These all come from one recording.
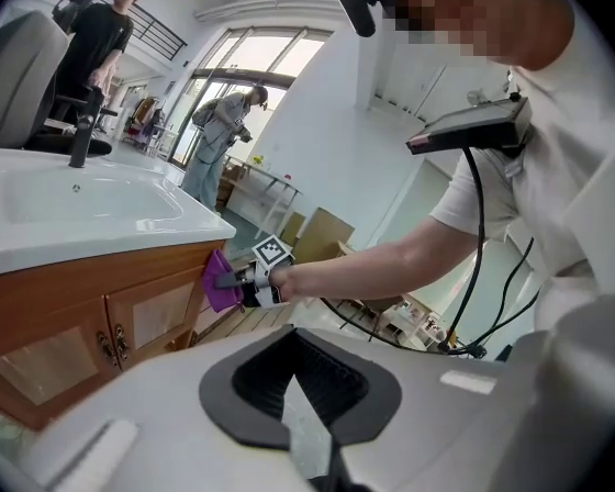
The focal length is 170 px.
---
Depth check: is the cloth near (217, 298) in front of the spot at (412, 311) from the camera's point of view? Yes.
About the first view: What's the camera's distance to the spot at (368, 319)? About 2.47 m.
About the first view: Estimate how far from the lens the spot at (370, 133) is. About 2.28 m.
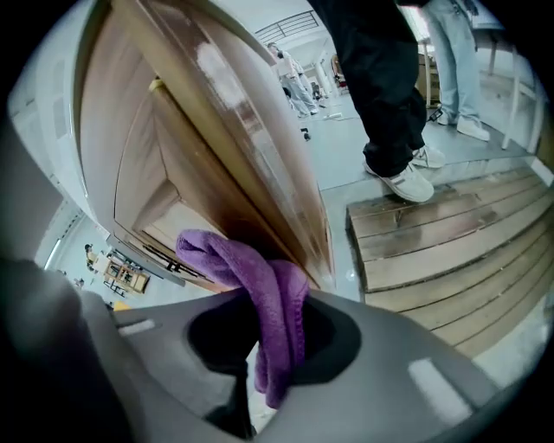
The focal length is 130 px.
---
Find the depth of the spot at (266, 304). About 0.08 m.
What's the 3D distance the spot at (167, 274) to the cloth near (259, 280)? About 1.30 m.
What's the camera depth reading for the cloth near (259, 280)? About 0.08 m.
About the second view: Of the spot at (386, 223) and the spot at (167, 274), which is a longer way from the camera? The spot at (167, 274).
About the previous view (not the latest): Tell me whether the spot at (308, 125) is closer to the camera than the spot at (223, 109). No.
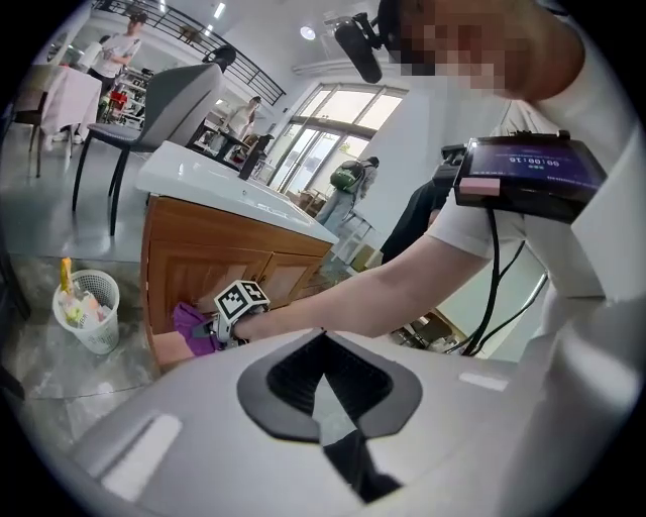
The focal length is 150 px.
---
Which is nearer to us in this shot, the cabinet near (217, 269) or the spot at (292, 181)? The cabinet near (217, 269).
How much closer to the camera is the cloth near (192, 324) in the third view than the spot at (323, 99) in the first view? 2.03 m.
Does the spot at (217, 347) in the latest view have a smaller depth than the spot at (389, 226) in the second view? Yes.
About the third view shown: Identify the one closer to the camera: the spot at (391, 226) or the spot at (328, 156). The spot at (391, 226).
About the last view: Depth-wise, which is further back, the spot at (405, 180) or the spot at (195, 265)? The spot at (405, 180).
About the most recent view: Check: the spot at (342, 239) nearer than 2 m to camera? No.
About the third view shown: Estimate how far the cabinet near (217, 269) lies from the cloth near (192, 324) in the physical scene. About 0.14 m.
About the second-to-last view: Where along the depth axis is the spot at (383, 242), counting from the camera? About 0.39 m.
